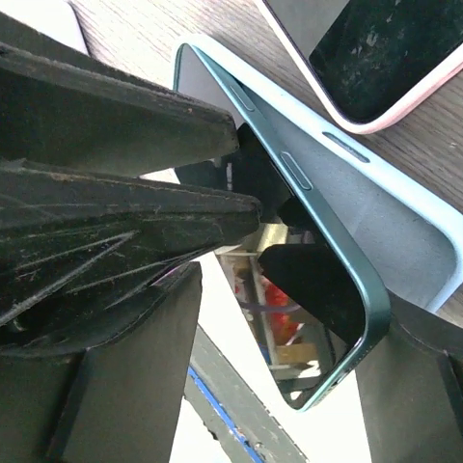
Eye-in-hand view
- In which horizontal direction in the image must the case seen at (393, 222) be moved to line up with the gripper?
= left
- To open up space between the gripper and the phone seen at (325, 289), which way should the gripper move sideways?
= left
